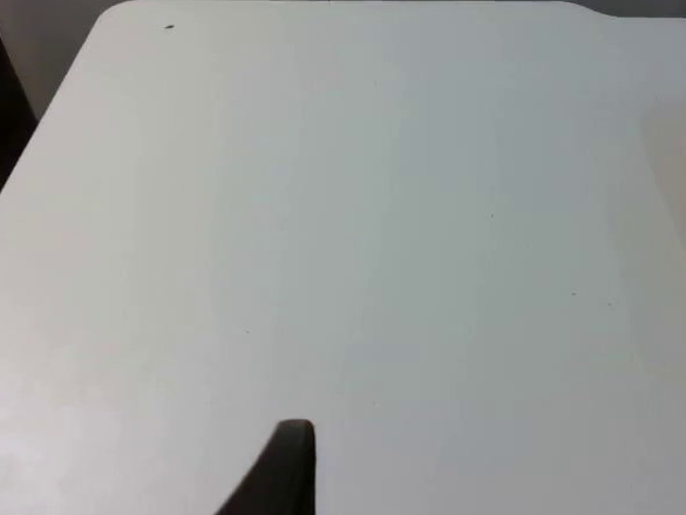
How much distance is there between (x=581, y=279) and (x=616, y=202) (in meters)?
0.084

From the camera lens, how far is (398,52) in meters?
0.679

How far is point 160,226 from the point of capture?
534mm

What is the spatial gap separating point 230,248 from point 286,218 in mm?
49

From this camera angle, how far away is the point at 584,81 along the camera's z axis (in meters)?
0.637

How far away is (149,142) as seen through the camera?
602mm

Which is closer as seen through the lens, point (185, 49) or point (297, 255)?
point (297, 255)

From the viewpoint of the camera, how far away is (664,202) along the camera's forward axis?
0.536 metres

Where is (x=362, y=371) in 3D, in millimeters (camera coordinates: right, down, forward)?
(12, 71, 445)

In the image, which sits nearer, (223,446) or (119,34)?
(223,446)

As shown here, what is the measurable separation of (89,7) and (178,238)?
44.6 cm

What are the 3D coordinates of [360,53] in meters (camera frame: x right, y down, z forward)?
(0.017, -0.192, 0.680)

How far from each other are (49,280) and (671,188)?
45.6 cm

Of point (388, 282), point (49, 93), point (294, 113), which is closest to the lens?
point (388, 282)

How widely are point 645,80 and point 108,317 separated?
48.8cm

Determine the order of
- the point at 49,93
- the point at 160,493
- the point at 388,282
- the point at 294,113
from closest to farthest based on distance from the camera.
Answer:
the point at 160,493
the point at 388,282
the point at 294,113
the point at 49,93

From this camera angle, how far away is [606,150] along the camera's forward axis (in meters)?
0.575

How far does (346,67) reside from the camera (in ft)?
2.187

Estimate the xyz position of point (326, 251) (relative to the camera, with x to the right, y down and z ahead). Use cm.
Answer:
(-1.2, -0.4, 51.4)

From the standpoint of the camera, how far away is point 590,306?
47.5 centimetres

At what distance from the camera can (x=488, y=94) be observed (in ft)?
2.067

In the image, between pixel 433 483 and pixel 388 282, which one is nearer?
pixel 433 483

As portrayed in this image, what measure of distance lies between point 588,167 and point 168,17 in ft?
1.444
